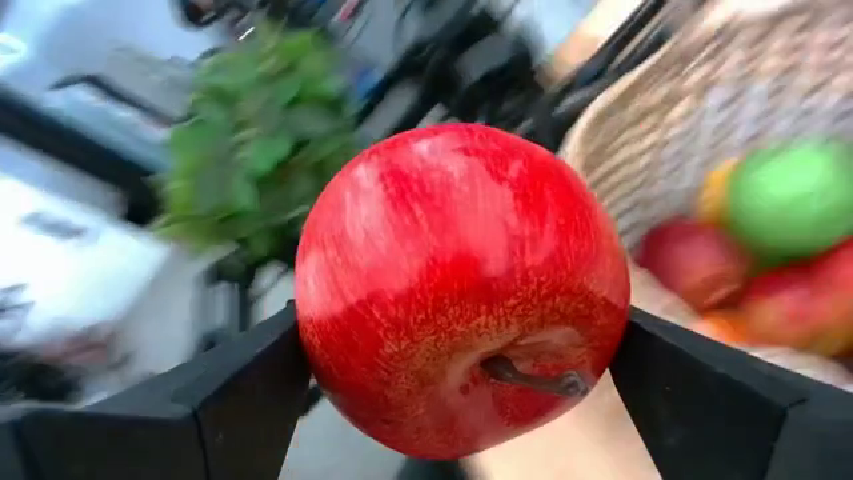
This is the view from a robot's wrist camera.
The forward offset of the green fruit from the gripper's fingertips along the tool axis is 19.9 centimeters.
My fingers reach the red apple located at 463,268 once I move 0.4 centimeters to the left, 2.5 centimeters up and 2.7 centimeters back.
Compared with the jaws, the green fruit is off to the right.
